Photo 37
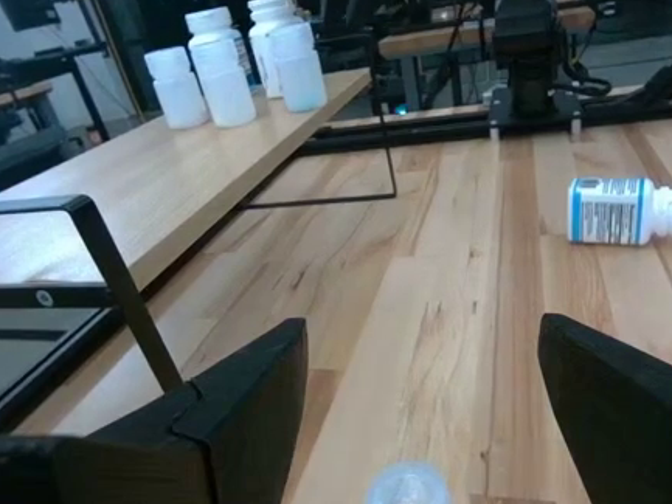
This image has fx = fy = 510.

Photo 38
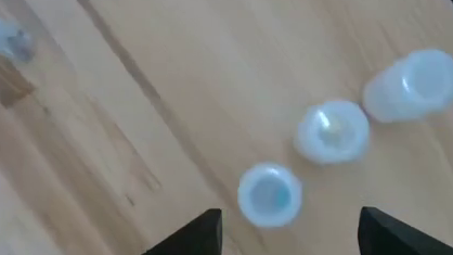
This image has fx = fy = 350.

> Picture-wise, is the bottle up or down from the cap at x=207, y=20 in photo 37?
Down.
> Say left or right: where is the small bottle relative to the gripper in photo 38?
Right.
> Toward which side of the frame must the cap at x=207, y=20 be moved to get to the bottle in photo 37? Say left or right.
Right.
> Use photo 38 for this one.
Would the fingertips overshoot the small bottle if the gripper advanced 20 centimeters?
Yes.
